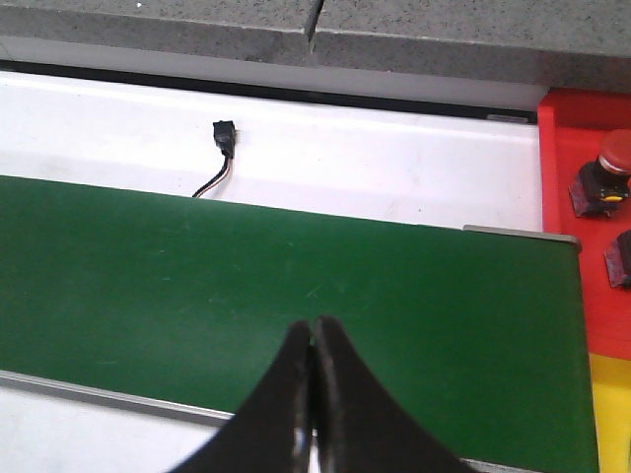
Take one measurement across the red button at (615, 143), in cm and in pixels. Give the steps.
Physical size ≈ 2.9 cm
Edge pixels: (615, 130), (615, 167)
Size in the image = 167 - 130 = 37 px
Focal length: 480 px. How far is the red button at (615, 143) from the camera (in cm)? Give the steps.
Distance from the camera = focal length · physical size / size in the image = 480 · 2.9 / 37 = 37.6 cm
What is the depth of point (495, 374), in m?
0.293
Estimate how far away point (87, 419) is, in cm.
36.0
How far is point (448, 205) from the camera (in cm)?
43.6
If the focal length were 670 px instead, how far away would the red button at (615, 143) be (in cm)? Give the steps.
Distance from the camera = focal length · physical size / size in the image = 670 · 2.9 / 37 = 52.5 cm
